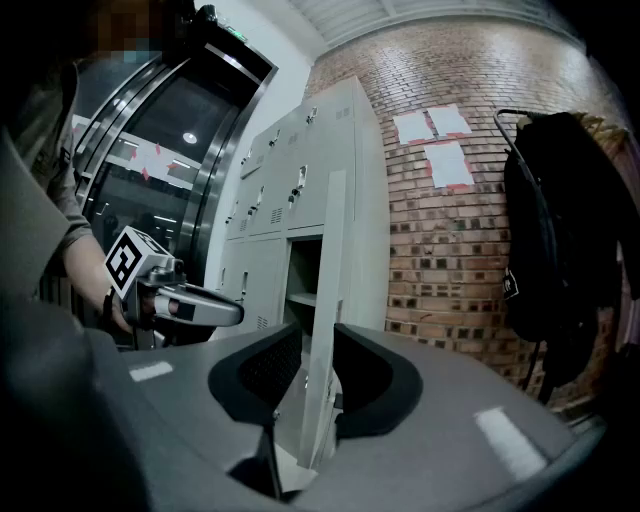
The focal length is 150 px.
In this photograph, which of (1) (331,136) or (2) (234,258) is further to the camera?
(2) (234,258)

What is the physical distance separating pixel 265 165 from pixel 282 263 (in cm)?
62.7

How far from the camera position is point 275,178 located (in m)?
0.68

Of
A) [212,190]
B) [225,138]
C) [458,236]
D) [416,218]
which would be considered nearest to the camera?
[458,236]

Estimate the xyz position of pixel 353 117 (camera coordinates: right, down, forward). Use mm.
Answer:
(129, -522, 463)

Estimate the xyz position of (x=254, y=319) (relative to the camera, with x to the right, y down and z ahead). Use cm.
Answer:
(-28.0, 28.7, 58.3)

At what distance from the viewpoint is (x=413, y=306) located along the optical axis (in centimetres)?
60.5

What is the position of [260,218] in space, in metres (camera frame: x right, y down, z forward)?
(-0.288, -0.162, 0.691)

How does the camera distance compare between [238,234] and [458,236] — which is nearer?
[458,236]

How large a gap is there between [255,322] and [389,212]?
83.0 cm

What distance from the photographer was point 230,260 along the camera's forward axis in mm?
823

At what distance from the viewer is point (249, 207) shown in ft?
2.59

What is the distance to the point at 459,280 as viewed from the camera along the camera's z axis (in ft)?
1.67

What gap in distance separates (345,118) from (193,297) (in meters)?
0.73

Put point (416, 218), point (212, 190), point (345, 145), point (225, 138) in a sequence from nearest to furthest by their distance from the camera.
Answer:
1. point (345, 145)
2. point (416, 218)
3. point (212, 190)
4. point (225, 138)

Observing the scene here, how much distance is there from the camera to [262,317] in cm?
55.2

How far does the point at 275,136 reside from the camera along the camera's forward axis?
0.81 meters

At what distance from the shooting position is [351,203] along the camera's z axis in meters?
0.41

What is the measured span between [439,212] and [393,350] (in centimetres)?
78.5

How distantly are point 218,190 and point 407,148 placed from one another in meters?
1.26

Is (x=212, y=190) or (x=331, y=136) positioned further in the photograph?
(x=212, y=190)

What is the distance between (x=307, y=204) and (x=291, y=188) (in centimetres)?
14.1

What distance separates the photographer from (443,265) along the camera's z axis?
560 millimetres
